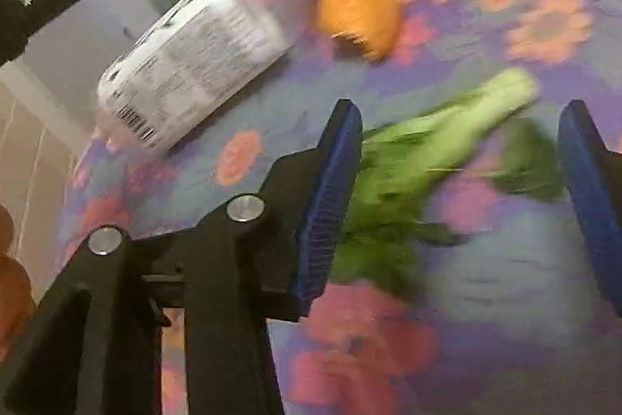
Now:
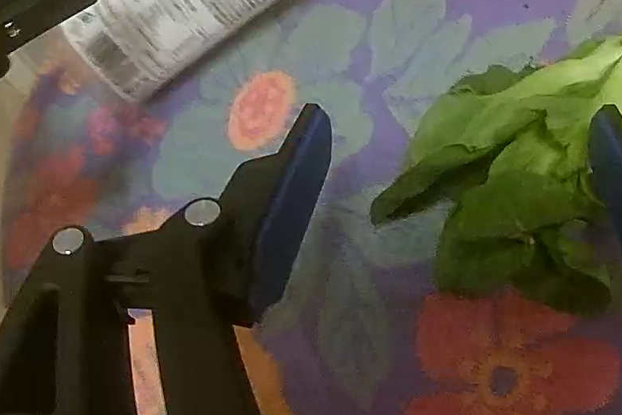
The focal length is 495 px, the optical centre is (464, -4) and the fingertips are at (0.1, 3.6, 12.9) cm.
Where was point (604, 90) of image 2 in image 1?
[433, 138]
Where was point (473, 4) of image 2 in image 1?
[381, 76]
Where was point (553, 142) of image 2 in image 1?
[383, 174]
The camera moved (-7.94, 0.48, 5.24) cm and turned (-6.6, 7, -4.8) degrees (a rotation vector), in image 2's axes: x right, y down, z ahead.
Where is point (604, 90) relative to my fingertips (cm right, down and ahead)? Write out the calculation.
Match in image 1: (433, 138)
Lens distortion: small
Without the rotation = (433, 138) rotated by (6.6, -7, 4.8) degrees = (364, 74)
Shift in x = 364 - 604 = -240 px
Pixels from centre = 364 - 464 = -100 px
Depth = (focal length * move right - pixels from centre * move ahead) / shift = (495 * (-7.94) - (-100) * 5.24) / (-240) = (-3930.3 - (-524)) / (-240) = -3406.3 / (-240) = 14.2 cm
Right of the camera ≈ 4.2 cm
Down from the camera ≈ 2.8 cm
From the fingertips = (right, down, depth) - fingertips = (4.2, 2.8, 14.2) - (0.1, 3.6, 12.9) = (4.1, -0.8, 1.3) cm
Between the fingers? maybe
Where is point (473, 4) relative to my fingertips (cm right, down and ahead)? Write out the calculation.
Match in image 1: (381, 76)
Lens distortion: small
Without the rotation = (381, 76) rotated by (6.6, -7, 4.8) degrees = (314, 10)
Shift in x = 314 - 473 = -159 px
Pixels from centre = 314 - 464 = -150 px
Depth = (focal length * move right - pixels from centre * move ahead) / shift = (495 * (-7.94) - (-150) * 5.24) / (-159) = (-3930.3 - (-786)) / (-159) = -3144.3 / (-159) = 19.8 cm
Right of the camera = (x - centre x) * depth / focal length = (473 - 464) * 19.8 / 495 = 0.4 cm
Down from the camera = (y - centre y) * depth / focal length = (4 - (-4)) * 19.8 / 495 = 0.3 cm
From the fingertips = (right, down, depth) - fingertips = (0.4, 0.3, 19.8) - (0.1, 3.6, 12.9) = (0.3, -3.3, 6.9) cm
Between the fingers? no
